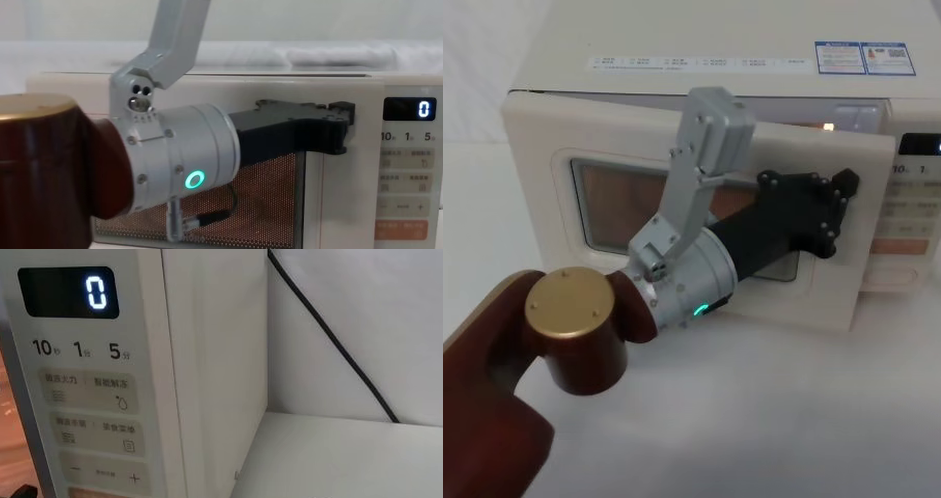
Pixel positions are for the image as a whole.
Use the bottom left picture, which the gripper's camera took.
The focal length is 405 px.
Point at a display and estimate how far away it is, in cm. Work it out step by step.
Position in the image: (71, 291)
Opposite edges: (68, 267), (68, 318)
Apparent size = 318 - 267 = 51 px
Physical size ≈ 2.4 cm
Depth = focal length · physical size / apparent size = 405 · 2.4 / 51 = 19.1 cm
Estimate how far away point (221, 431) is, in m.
0.314
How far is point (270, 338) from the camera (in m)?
0.492
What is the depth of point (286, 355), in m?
0.494
